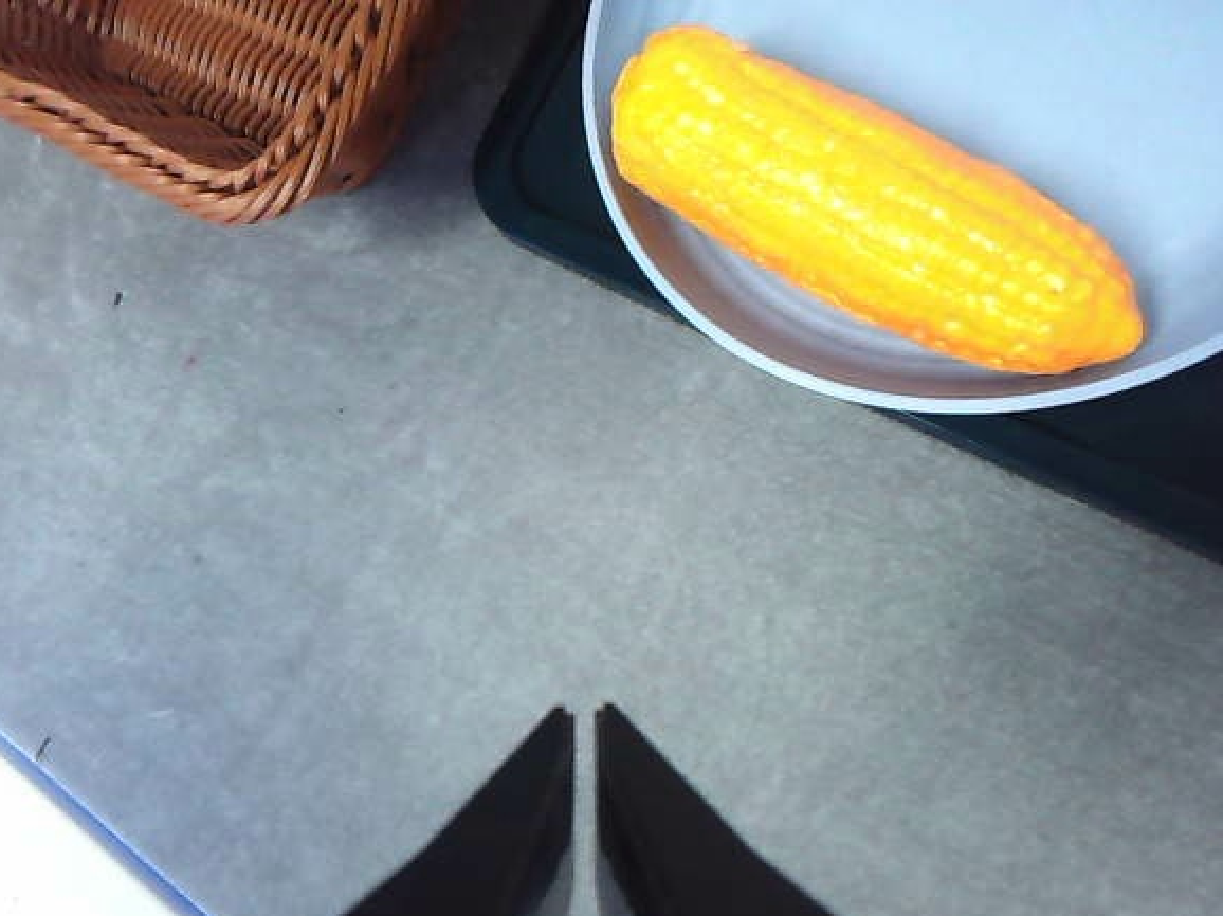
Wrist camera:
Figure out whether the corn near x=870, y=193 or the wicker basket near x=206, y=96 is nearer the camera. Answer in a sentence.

Of the wicker basket near x=206, y=96 and the corn near x=870, y=193, the one in front from the camera's view is the corn.

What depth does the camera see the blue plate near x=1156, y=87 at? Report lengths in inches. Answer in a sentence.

The camera sees the blue plate near x=1156, y=87 at a depth of 9.2 in.

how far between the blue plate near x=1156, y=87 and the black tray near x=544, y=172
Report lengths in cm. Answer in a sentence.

A straight line from the blue plate near x=1156, y=87 to the black tray near x=544, y=172 would be 16.1 cm long.

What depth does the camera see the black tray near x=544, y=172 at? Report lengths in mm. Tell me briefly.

The black tray near x=544, y=172 sits 287 mm from the camera.

